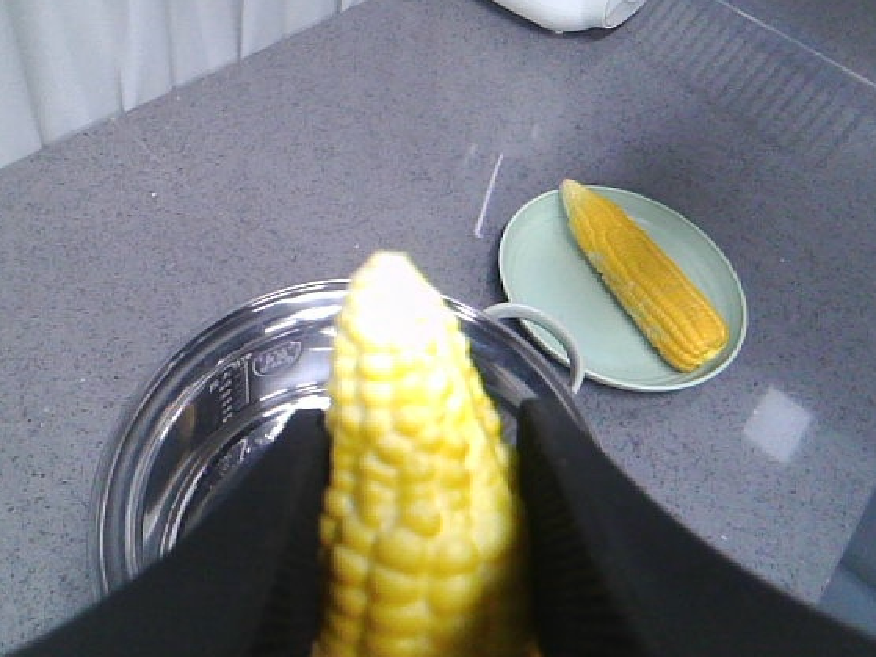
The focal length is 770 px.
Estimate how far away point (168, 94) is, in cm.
69.0
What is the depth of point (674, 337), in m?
0.565
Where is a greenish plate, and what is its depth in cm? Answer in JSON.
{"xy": [546, 273], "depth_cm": 62.1}
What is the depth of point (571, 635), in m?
0.062
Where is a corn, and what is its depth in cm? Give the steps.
Position in the image: (668, 308)
Edge pixels: (561, 186), (712, 358)
Apparent size = √((712 − 561)² + (358 − 186)²) = 229 px
Actual size ≈ 18.1 cm
Distance = focal length × actual size / apparent size = 770 × 18.1 / 229 = 60.9 cm
